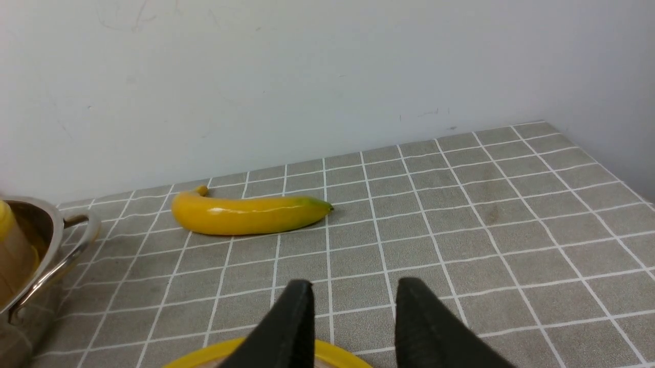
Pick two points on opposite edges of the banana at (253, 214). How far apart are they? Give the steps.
Real span ≈ 15.5 cm
Endpoints: (171, 206), (316, 221)
Apparent span = √((316 − 171)² + (221 − 206)²) = 146 px
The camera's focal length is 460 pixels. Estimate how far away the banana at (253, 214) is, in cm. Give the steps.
Distance = focal length × real span ÷ apparent span = 460 × 15.5 ÷ 146 = 48.8 cm
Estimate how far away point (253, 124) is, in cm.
57.4
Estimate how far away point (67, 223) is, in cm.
41.2
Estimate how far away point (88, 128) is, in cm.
56.1
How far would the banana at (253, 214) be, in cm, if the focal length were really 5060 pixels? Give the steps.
Distance = focal length × real span ÷ apparent span = 5060 × 15.5 ÷ 146 = 537.2 cm
